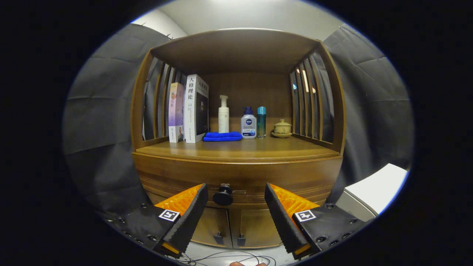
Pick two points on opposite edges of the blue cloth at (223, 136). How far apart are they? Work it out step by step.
Physical span ≈ 13.1 cm
Edge pixels: (204, 137), (241, 136)
Span in the image = √((241 - 204)² + (137 - 136)²) = 37 px
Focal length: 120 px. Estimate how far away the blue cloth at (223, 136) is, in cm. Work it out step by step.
Distance = focal length · physical span / span in the image = 120 · 13.1 / 37 = 42.5 cm
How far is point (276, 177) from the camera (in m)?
0.221
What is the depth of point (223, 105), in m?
0.472
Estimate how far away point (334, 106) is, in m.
0.219
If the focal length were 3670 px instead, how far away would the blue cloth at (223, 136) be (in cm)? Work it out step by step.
Distance = focal length · physical span / span in the image = 3670 · 13.1 / 37 = 1299.4 cm
